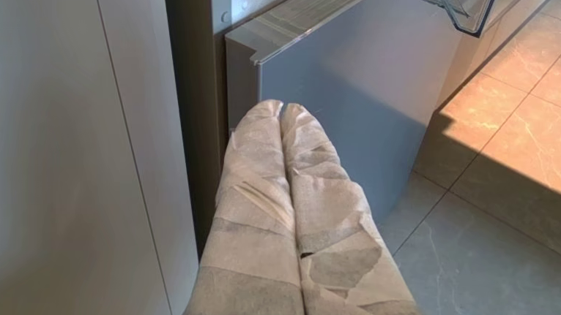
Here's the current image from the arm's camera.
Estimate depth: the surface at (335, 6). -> ~507 millimetres.
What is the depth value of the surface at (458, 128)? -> ~1520 millimetres.
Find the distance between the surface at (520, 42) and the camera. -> ~1855 millimetres.
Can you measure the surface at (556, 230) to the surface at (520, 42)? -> ~862 millimetres.
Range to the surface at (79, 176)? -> ~430 millimetres.
